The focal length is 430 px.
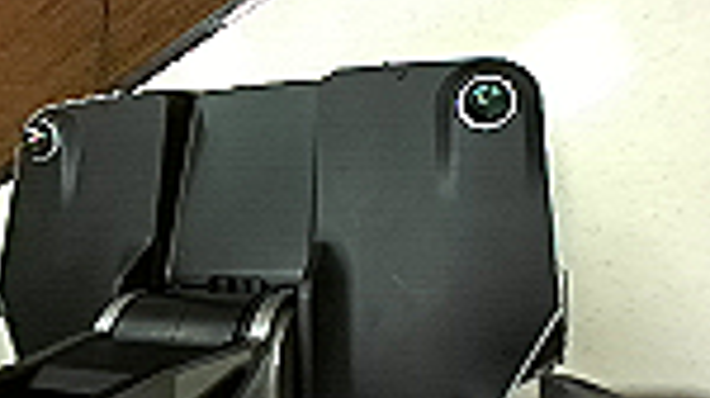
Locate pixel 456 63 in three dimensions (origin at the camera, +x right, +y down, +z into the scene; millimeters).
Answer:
(101, -135, 429)

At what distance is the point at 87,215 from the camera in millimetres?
512

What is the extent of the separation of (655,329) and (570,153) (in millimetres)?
271

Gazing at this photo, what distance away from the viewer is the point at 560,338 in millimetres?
383

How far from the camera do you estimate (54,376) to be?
257mm

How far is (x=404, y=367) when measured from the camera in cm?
39.5

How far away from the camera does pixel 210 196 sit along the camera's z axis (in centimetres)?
48.1

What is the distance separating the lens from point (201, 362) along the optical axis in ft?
0.926

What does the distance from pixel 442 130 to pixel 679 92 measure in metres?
0.439

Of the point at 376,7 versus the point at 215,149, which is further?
the point at 376,7

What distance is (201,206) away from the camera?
0.481 meters

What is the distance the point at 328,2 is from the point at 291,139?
0.397m

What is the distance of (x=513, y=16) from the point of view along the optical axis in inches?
26.97

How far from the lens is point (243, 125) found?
0.485 metres

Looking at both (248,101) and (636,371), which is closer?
(248,101)

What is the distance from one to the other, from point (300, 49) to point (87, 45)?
1.489 feet

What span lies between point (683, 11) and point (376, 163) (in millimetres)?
558

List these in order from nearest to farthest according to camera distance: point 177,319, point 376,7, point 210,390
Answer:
point 210,390 → point 177,319 → point 376,7

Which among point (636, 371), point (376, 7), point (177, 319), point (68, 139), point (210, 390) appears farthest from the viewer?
point (376, 7)

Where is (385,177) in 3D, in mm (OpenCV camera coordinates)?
(31, -22, 430)

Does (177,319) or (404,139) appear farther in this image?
(404,139)

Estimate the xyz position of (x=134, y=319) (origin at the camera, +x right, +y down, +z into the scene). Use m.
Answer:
(-0.184, 0.101, 0.353)

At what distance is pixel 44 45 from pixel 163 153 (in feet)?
1.988
